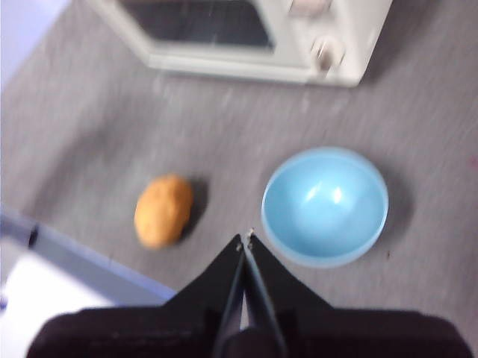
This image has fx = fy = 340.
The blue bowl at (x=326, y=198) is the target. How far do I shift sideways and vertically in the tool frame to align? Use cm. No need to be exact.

You'd move 9 cm to the right and 9 cm down.

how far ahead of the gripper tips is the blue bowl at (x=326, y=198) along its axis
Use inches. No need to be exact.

It's 9 in.

